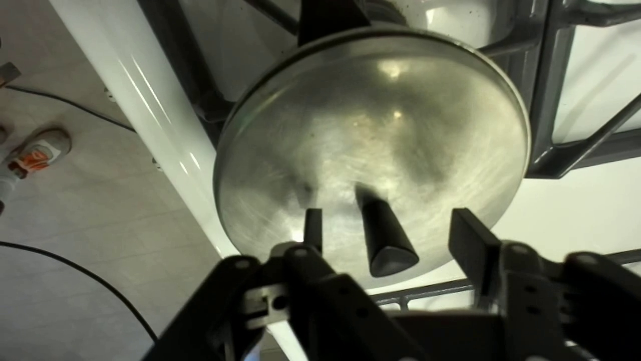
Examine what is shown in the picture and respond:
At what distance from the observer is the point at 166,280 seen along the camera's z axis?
1928 mm

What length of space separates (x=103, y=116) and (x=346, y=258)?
4.547ft

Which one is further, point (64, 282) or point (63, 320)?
point (63, 320)

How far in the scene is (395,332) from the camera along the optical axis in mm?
78

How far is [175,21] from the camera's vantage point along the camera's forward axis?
21.3 centimetres

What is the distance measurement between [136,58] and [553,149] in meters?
0.30

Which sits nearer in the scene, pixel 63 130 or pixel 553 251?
pixel 553 251

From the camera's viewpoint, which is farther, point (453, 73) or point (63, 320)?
point (63, 320)

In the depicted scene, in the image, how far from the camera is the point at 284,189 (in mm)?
158

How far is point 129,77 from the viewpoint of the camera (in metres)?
0.23

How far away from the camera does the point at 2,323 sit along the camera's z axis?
6.944 ft

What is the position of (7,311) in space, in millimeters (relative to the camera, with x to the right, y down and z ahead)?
(-1759, 714, 2047)

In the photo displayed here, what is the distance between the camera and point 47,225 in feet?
5.34

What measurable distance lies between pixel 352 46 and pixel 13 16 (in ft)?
4.57

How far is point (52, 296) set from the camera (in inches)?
77.35

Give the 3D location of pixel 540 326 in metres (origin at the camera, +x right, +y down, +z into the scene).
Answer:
(0.048, 0.031, 0.081)

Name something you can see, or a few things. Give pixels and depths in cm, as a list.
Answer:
- dark handle (331, 20): 14.9 cm
- silvery lid (371, 131): 14.1 cm
- dark knob (383, 241): 14.6 cm
